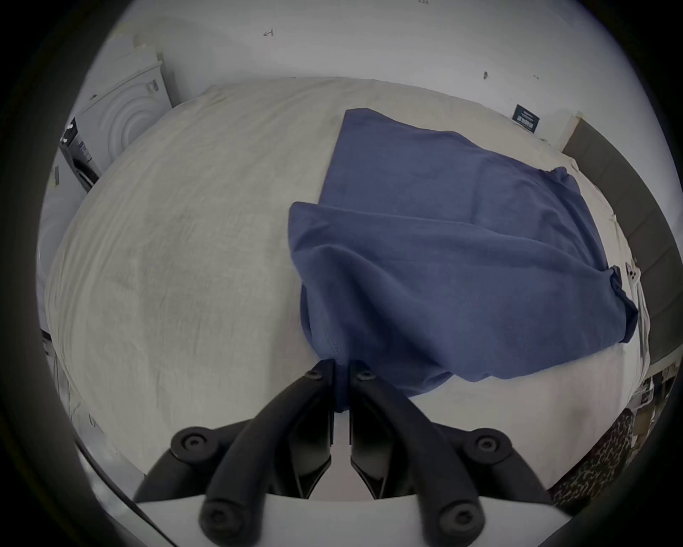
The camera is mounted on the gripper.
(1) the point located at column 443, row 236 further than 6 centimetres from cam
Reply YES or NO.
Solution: YES.
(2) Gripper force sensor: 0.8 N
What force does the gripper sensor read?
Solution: 0.8 N
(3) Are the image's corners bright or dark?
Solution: Dark, from heavy vignetting
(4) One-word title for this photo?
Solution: Folding
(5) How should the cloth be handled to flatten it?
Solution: Grip it by an edge or corner and pull gently to spread it out.
